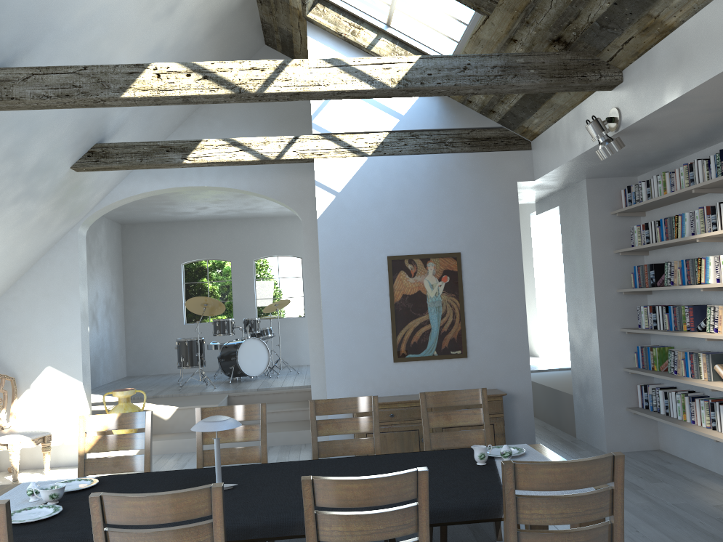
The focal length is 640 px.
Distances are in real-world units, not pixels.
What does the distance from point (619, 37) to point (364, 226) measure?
2.93 metres

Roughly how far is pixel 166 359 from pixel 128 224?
8.89 ft

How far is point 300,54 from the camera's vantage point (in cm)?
742

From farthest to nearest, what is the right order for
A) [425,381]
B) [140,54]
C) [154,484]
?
[425,381] → [140,54] → [154,484]

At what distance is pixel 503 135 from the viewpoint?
654 cm

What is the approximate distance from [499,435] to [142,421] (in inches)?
130

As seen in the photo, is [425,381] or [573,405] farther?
[573,405]

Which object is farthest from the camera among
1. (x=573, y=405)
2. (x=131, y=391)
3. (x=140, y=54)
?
(x=131, y=391)

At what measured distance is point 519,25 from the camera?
4680 mm

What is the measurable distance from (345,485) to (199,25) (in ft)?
16.6

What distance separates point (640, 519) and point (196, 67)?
439 centimetres

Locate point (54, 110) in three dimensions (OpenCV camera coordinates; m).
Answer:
(-2.49, -1.31, 5.24)

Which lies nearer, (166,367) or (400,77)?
(400,77)

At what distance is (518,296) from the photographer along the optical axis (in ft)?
21.1

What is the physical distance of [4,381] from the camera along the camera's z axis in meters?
7.15

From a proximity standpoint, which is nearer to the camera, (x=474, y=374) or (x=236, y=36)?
(x=474, y=374)

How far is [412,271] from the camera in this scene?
638 cm

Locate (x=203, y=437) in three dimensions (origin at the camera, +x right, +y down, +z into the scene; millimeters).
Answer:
(-1033, 1088, 4214)

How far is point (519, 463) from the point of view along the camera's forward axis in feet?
7.82

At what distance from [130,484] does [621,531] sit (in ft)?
7.93

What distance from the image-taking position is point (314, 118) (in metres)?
6.40

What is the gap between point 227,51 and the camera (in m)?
7.01

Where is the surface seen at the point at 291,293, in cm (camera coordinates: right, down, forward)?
(-138, 44, 1279)
